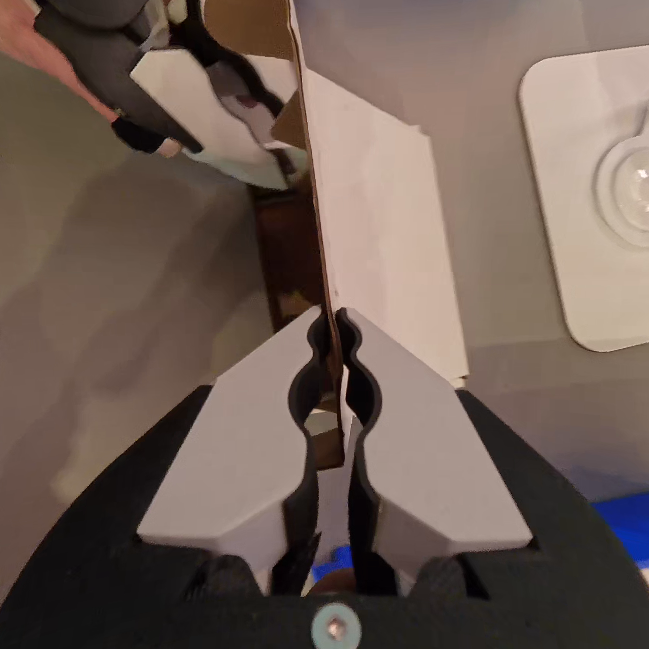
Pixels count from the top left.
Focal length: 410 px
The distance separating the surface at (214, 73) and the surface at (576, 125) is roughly 10.5 in.
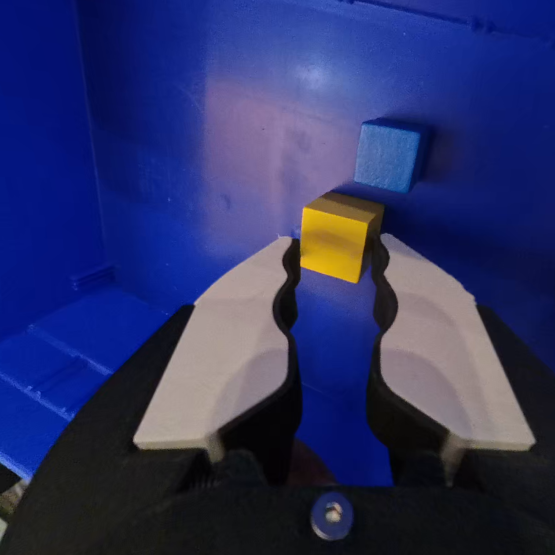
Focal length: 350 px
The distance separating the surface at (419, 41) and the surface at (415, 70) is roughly 0.3 in.
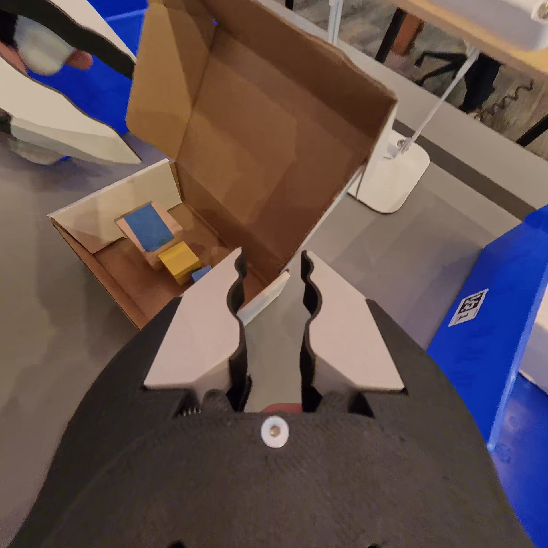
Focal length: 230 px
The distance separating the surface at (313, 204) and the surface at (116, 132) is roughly 4.9 in.
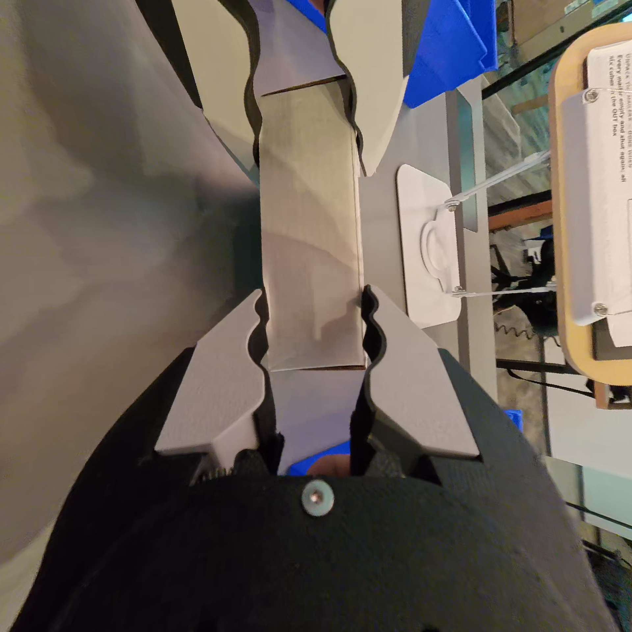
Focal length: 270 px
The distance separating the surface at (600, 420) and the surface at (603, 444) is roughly 11.9 in.
